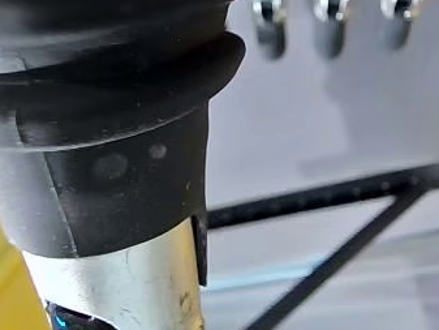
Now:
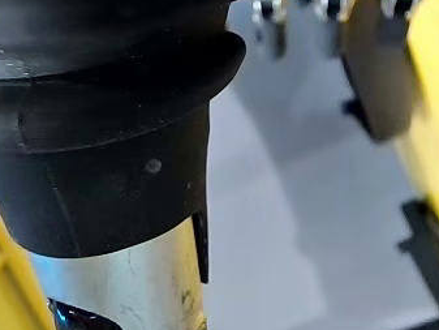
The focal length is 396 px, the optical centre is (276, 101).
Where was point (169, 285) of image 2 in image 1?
on the gripper
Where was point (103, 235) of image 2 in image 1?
on the gripper
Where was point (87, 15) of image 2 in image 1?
on the gripper
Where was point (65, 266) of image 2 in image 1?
on the gripper
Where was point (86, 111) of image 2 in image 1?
on the gripper
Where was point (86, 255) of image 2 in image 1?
on the gripper
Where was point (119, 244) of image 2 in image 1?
on the gripper
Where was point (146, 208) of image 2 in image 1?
on the gripper
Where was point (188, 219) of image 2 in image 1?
on the gripper
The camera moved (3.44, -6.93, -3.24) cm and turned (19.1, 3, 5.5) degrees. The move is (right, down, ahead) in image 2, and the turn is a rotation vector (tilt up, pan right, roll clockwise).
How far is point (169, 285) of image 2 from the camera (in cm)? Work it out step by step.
In image 1: it moves with the camera, so can't triangulate
Depth by eye ≈ 7.7 cm
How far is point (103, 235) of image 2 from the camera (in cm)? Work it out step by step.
In image 1: it moves with the camera, so can't triangulate
Depth by eye ≈ 6.7 cm
